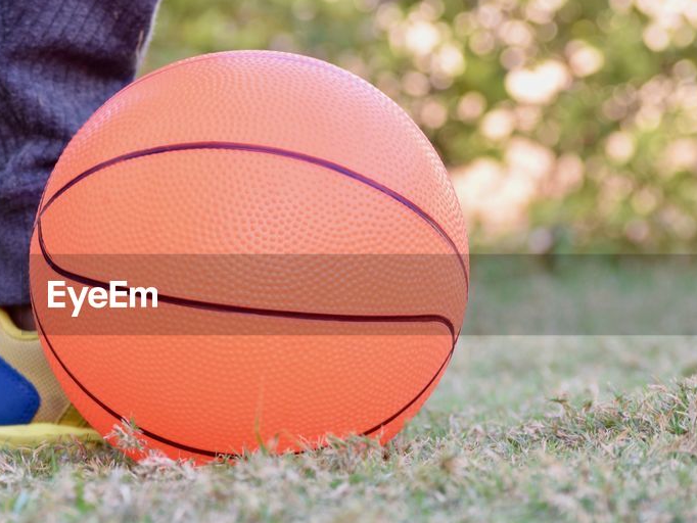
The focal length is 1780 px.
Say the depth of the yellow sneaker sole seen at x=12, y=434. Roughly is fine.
91cm
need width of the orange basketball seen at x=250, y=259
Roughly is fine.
19cm
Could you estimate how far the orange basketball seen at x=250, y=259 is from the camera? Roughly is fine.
78cm
